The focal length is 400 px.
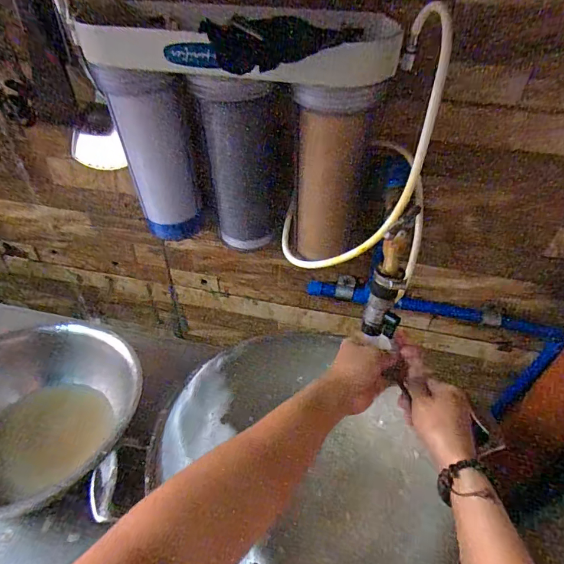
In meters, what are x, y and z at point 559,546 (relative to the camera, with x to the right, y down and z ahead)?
(0.432, 0.411, 0.627)

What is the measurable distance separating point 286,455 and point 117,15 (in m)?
0.480

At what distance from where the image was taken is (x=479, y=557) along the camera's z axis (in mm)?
295

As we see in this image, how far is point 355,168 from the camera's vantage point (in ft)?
1.548

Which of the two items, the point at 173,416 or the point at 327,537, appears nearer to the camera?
the point at 327,537

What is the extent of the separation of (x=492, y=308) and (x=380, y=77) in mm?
433

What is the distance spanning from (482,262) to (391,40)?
0.383 m

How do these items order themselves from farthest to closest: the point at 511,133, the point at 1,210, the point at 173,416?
the point at 1,210 → the point at 511,133 → the point at 173,416

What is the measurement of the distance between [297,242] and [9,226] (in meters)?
0.606

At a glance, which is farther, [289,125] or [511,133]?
[511,133]

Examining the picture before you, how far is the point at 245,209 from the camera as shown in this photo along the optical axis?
21.65 inches

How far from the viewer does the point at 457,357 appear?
74.7 centimetres

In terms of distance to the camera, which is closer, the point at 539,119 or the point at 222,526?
the point at 222,526

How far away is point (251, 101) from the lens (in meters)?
0.442

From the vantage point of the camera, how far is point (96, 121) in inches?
22.67

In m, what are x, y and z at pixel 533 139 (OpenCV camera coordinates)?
(0.335, -0.190, 0.536)

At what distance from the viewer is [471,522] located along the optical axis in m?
0.314

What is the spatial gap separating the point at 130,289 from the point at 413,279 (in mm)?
552

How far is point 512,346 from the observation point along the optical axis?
67.6 cm

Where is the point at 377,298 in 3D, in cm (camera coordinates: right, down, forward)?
(9.8, 1.7, 41.2)

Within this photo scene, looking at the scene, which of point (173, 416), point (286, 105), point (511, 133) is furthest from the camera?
point (511, 133)

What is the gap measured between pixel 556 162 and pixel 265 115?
39.5 centimetres

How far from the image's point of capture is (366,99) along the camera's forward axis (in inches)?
16.52
